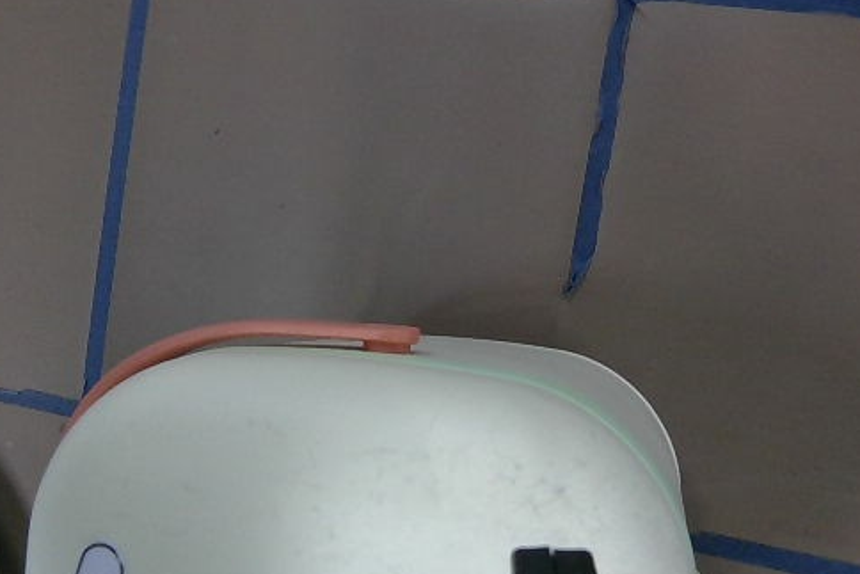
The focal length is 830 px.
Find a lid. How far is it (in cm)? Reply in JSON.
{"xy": [363, 534], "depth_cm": 20.2}
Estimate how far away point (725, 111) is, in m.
0.362
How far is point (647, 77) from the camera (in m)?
0.369
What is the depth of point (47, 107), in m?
0.437
